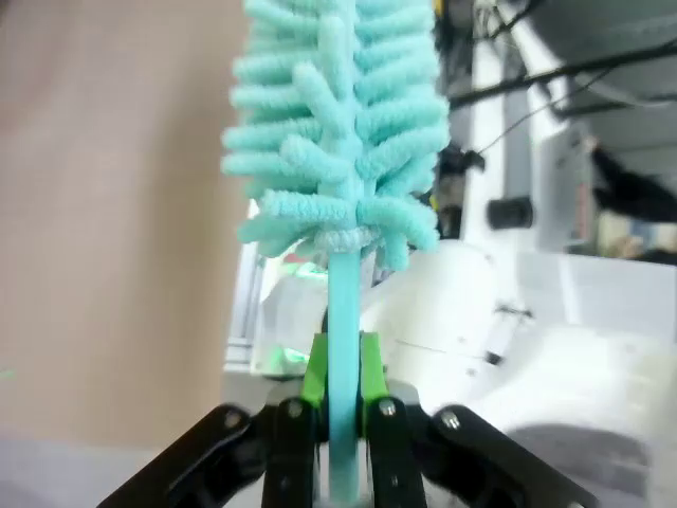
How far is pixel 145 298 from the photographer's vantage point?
0.426m

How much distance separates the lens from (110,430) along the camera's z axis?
15.42 inches

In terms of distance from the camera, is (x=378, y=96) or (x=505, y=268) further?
(x=505, y=268)

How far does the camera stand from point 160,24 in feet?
1.364

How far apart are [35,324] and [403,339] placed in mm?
428

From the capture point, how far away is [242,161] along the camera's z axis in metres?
0.109

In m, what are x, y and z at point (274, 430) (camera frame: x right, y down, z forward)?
(-0.018, 0.046, 0.097)

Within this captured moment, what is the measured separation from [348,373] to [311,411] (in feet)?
0.064

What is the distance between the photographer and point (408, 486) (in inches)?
2.92

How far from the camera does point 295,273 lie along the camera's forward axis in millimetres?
687

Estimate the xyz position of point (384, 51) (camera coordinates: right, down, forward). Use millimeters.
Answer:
(13, -62, 102)

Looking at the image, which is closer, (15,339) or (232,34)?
(15,339)

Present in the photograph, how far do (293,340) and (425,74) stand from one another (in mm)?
566

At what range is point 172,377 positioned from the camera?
445mm

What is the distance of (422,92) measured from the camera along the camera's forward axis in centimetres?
10.6

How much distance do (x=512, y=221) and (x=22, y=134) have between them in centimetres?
95.0

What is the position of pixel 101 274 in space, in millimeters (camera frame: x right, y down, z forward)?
(-283, 17, 394)

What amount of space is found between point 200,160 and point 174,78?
12.0 centimetres

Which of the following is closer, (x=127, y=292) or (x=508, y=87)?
(x=127, y=292)

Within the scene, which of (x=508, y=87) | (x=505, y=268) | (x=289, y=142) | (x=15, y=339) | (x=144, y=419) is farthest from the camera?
(x=505, y=268)

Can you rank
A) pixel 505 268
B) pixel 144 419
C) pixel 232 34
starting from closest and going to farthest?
1. pixel 144 419
2. pixel 232 34
3. pixel 505 268

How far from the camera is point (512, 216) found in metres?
0.848

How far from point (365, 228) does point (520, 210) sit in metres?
0.844
